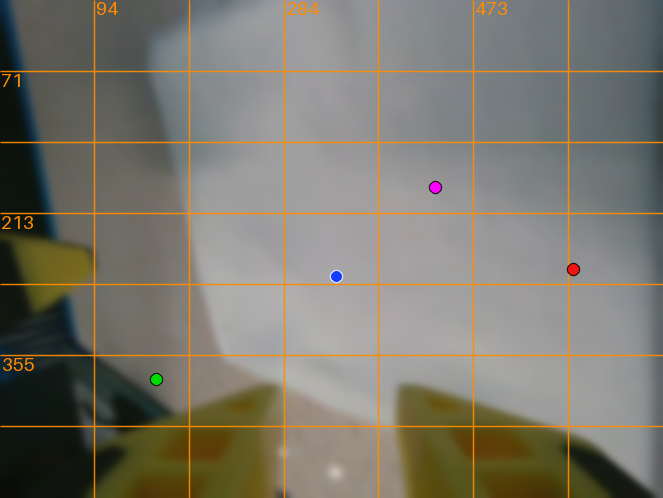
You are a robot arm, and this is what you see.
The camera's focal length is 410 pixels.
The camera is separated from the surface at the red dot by 15.2 centimeters.
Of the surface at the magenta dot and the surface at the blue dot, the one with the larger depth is the surface at the blue dot.
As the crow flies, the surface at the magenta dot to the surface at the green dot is 39.4 centimeters.
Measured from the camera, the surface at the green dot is 44.5 centimeters away.
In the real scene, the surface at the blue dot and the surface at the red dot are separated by 12.1 centimeters, point to point.
